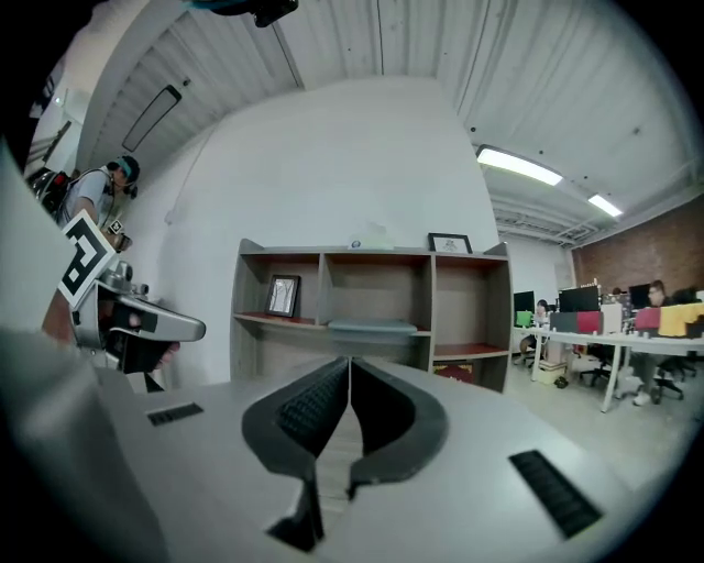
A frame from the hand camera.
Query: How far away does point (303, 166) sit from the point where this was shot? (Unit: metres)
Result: 0.696 meters
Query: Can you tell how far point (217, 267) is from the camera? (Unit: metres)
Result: 0.678 meters
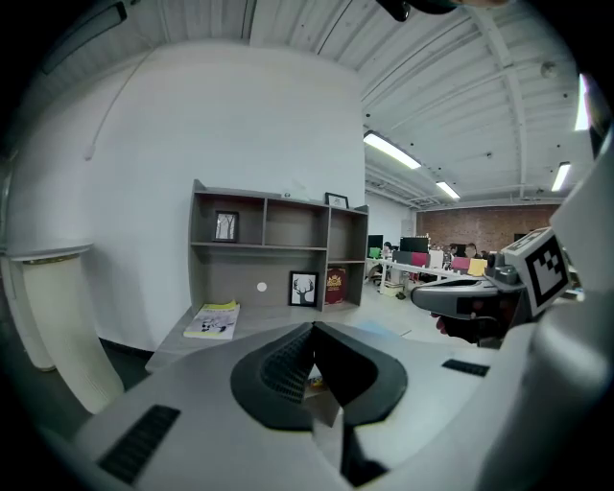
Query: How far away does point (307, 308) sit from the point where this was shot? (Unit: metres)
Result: 0.773 meters
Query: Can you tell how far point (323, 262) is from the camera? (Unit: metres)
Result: 0.732 meters
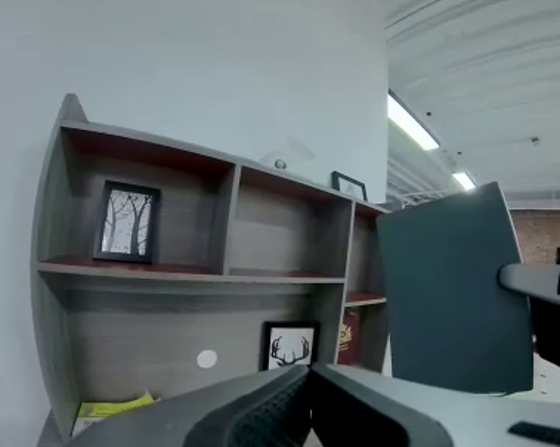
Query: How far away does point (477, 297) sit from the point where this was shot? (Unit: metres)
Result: 0.161 meters
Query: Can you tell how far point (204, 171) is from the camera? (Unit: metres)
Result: 0.473 meters
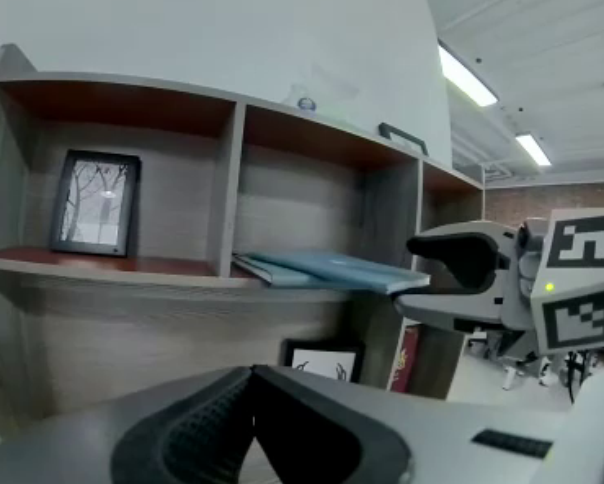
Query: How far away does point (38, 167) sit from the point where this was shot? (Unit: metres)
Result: 0.232 meters
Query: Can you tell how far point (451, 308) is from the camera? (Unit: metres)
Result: 0.197 meters
